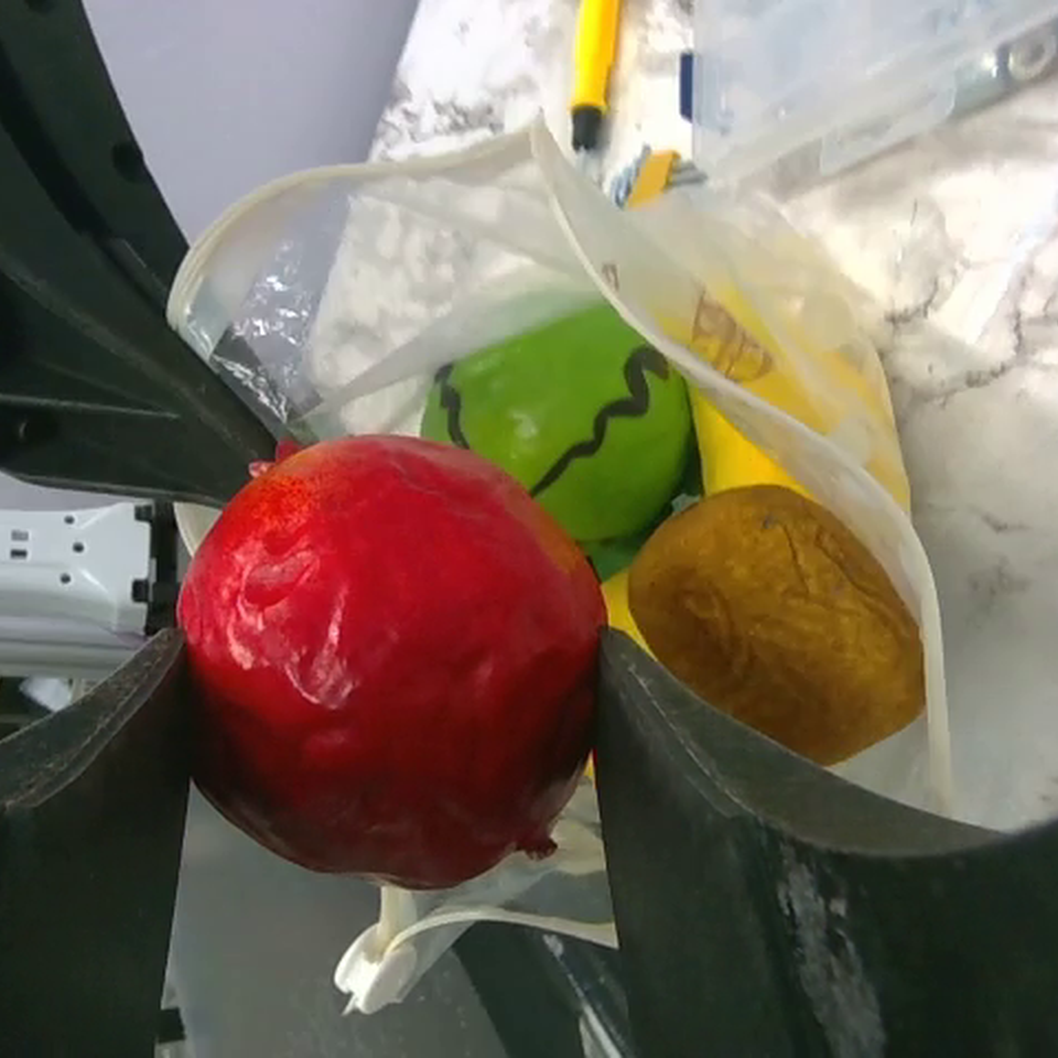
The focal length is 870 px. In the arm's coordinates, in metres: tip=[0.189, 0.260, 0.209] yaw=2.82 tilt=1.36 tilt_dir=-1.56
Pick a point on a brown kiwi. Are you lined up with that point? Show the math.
Brown kiwi: at (759, 600)
Where the gripper would land if it went straight down: (975, 706)
Error right in the image ≈ 0.015 m, after correcting for the viewing angle (in raw pixels, the point is left of the landing spot)
Error up in the image ≈ 0.015 m
Image right, in the arm's axes = (cos(yaw), sin(yaw)) = (cos(2.82), sin(2.82)) = (-0.949, 0.316)
Image up, in the arm's axes = (-sin(yaw), cos(yaw)) = (-0.316, -0.949)
Move = error right × image right + error up × image up = 0.015 × (-0.949, 0.316) + 0.015 × (-0.316, -0.949) = (-0.019, -0.009) m
New position = tip + move = (0.189, 0.260) + (-0.019, -0.009) = (0.170, 0.251) m
Length of the move = √((-0.019)² + (-0.009)²) = 0.021 m
Lined up (within 0.02 m)? 0.021 ≥ 0.02, so no
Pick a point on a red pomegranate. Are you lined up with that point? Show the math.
Red pomegranate: at (393, 618)
Where the gripper would land if it went straight down: (975, 706)
Error right in the image ≈ 0.027 m, after correcting for the viewing angle (in raw pixels, the point is left of the landing spot)
Error up in the image ≈ -0.002 m
Image right, in the arm's axes = (cos(yaw), sin(yaw)) = (cos(2.82), sin(2.82)) = (-0.949, 0.316)
Image up, in the arm's axes = (-sin(yaw), cos(yaw)) = (-0.316, -0.949)
Move = error right × image right + error up × image up = 0.027 × (-0.949, 0.316) + (-0.002) × (-0.316, -0.949) = (-0.025, 0.010) m
New position = tip + move = (0.189, 0.260) + (-0.025, 0.010) = (0.164, 0.270) m
Length of the move = √((-0.025)² + 0.010²) = 0.027 m
Lined up (within 0.02 m)? 0.027 ≥ 0.02, so no
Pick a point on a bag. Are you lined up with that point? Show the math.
Bag: at (358, 276)
Where the gripper would land if it went straight down: (975, 706)
Error right in the image ≈ -0.013 m
Error up in the image ≈ 0.080 m
Image right, in the arm's axes = (cos(yaw), sin(yaw)) = (cos(2.82), sin(2.82)) = (-0.949, 0.316)
Image up, in the arm's axes = (-sin(yaw), cos(yaw)) = (-0.316, -0.949)
Move = error right × image right + error up × image up = -0.013 × (-0.949, 0.316) + 0.080 × (-0.316, -0.949) = (-0.013, -0.080) m
New position = tip + move = (0.189, 0.260) + (-0.013, -0.080) = (0.176, 0.180) m
Length of the move = √((-0.013)² + (-0.080)²) = 0.081 m
Lined up (within 0.02 m)? 0.081 ≥ 0.02, so no
